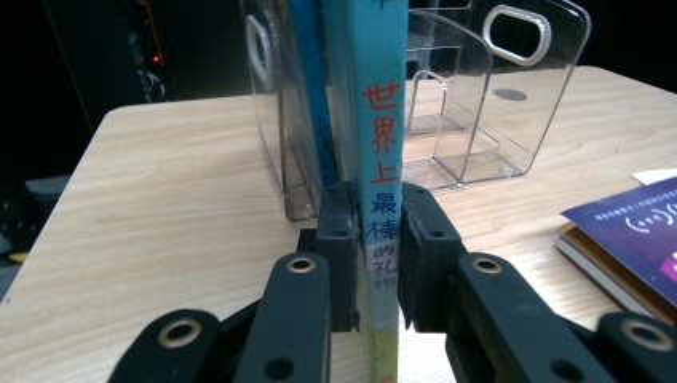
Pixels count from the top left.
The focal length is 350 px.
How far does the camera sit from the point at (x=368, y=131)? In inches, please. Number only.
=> 2.8
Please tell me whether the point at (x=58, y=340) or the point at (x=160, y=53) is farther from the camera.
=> point at (x=160, y=53)
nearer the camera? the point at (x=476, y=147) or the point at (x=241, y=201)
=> point at (x=241, y=201)
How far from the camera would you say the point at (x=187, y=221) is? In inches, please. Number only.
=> 10.8
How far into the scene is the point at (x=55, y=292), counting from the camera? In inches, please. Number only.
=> 8.6
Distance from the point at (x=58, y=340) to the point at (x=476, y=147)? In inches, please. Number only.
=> 15.0
